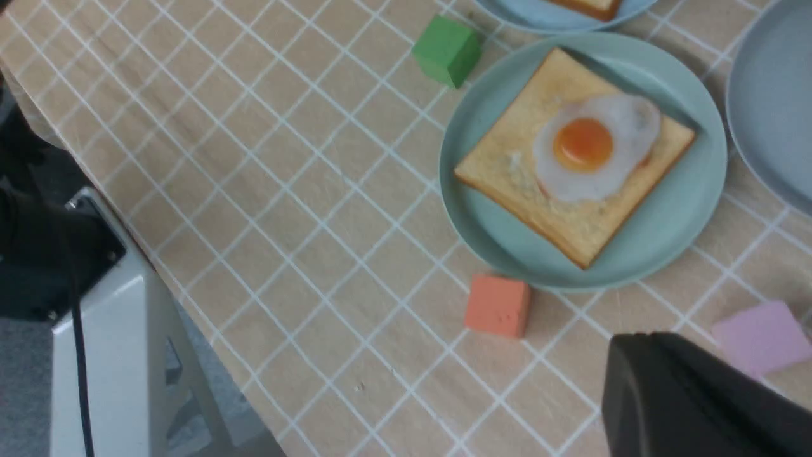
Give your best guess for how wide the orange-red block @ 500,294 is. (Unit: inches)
~1.5 in
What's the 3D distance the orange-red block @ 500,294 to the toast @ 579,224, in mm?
~72 mm
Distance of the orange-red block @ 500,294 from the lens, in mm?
~367 mm
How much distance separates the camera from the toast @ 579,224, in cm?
~38.0 cm
